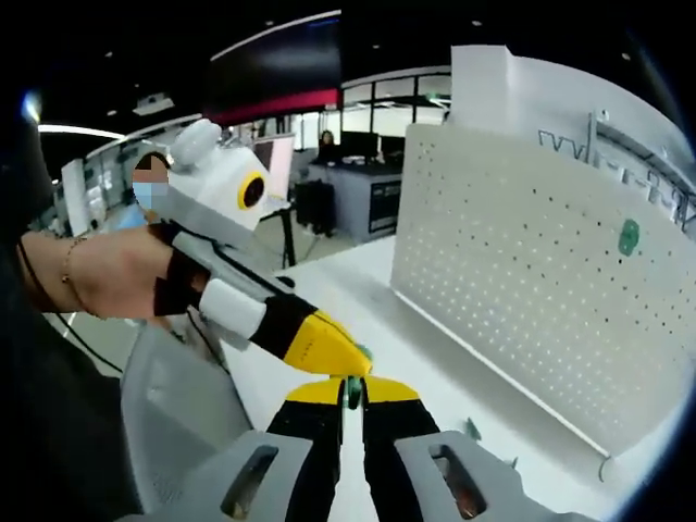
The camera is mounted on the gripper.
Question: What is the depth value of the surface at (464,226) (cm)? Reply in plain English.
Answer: 33.3 cm.

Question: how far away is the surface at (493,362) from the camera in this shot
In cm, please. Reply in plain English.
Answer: Close to 34.3 cm.

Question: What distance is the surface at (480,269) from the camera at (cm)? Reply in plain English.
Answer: The depth is 33.1 cm.

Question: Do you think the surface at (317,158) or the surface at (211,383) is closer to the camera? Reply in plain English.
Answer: Closer: the surface at (211,383)

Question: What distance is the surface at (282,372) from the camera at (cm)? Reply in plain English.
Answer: 34.4 cm or so.

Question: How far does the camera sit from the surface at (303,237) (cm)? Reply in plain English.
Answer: Looks like 265.4 cm.

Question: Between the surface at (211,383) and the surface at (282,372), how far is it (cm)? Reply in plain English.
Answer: It comes to 12.1 cm.

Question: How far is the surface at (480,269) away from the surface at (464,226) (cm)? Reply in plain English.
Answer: My estimate is 7.3 cm.

